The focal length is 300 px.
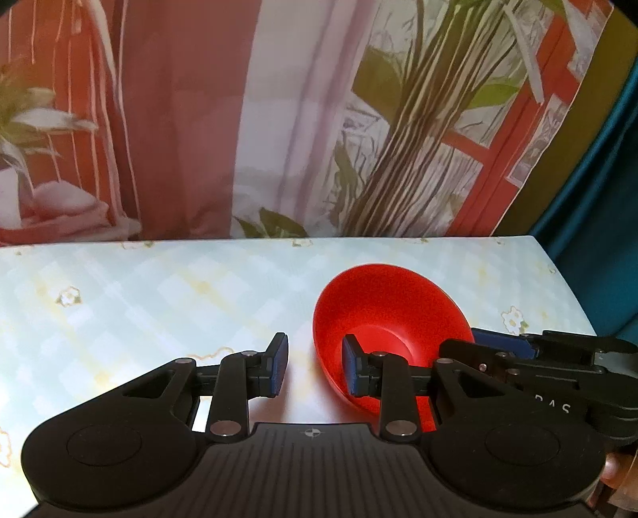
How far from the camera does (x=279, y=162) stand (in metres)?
0.267

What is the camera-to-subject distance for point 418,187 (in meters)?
0.318

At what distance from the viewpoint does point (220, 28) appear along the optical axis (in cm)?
16.1

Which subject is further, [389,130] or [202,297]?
[389,130]

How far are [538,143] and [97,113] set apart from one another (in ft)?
1.594

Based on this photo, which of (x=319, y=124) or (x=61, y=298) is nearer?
(x=61, y=298)

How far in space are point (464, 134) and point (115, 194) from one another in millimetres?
365

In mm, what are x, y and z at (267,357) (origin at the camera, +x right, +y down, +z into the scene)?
(-18, 35, 102)

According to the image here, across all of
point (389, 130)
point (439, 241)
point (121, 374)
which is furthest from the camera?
point (439, 241)

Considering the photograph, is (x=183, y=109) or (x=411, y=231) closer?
(x=183, y=109)

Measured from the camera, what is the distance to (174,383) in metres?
0.073

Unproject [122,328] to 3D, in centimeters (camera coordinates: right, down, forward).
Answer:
(-13.2, 4.6, 16.5)

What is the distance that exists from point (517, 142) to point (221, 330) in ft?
1.233

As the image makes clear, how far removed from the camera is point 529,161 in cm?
31.1

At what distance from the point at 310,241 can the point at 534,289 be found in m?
0.306

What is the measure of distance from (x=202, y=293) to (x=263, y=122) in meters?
0.149

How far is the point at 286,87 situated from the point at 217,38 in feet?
0.235

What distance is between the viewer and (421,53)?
0.655ft

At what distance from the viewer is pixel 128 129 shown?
199mm

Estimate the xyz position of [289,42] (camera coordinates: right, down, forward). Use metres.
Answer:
(-0.021, -0.165, 0.182)

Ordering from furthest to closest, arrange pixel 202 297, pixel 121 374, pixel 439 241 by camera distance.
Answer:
pixel 439 241 > pixel 202 297 > pixel 121 374

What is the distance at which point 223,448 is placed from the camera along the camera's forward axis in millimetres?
50

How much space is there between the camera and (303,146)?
259 mm
